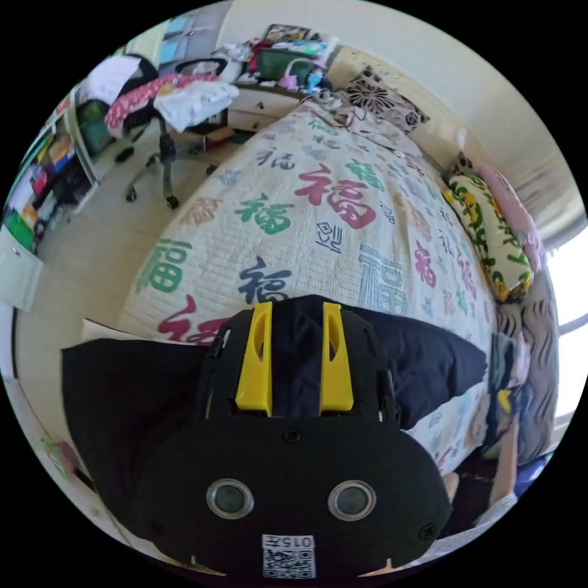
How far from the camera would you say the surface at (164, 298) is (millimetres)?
Approx. 187 millimetres.
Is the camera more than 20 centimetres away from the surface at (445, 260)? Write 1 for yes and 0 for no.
1
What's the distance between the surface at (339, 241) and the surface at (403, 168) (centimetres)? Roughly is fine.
Approx. 71 centimetres.
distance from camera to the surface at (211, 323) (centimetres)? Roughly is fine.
Approx. 20 centimetres.
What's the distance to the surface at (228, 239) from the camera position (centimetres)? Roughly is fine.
Approx. 24 centimetres.
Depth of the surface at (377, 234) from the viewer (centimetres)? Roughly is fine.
Approx. 33 centimetres.
